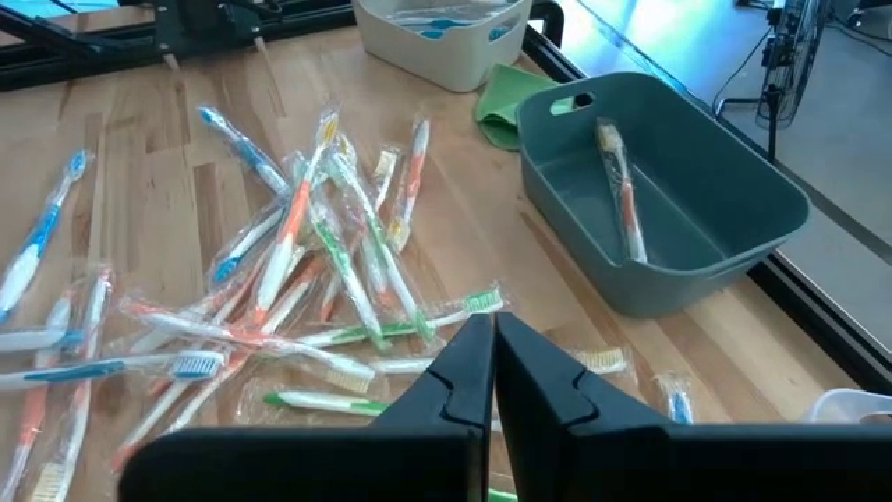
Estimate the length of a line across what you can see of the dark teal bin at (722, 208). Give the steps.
True span ≈ 15.4 cm
Opposite edges: (563, 242), (717, 123)
Span in the image = √((717 − 563)² + (242 − 123)²) = 195 px
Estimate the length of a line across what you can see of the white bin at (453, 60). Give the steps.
True span ≈ 19.2 cm
Opposite edges: (364, 46), (520, 46)
Span in the image = 520 − 364 = 156 px
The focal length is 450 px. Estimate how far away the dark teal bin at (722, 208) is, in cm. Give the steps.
Distance from the camera = focal length × true span / span in the image = 450 × 15.4 / 195 = 35.5 cm
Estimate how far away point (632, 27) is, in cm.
233.2
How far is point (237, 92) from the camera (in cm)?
51.8
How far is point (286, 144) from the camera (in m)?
0.462
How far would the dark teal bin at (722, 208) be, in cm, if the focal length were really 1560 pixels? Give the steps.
Distance from the camera = focal length × true span / span in the image = 1560 × 15.4 / 195 = 123.2 cm
